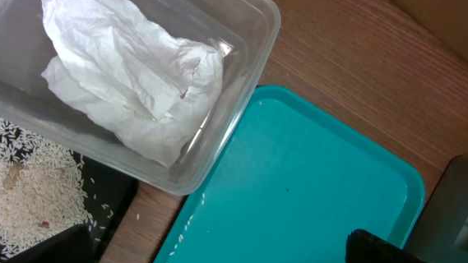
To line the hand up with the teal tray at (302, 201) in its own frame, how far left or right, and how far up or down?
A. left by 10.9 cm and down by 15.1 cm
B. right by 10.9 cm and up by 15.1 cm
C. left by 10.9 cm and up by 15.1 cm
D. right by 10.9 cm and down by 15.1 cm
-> D
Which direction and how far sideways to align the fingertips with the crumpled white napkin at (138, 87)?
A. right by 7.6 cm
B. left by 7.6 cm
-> B
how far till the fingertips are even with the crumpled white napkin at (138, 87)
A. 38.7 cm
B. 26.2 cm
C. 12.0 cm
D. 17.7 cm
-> D
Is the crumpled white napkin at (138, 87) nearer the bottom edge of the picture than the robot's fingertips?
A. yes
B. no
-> B
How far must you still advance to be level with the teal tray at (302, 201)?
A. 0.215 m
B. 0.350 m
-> A
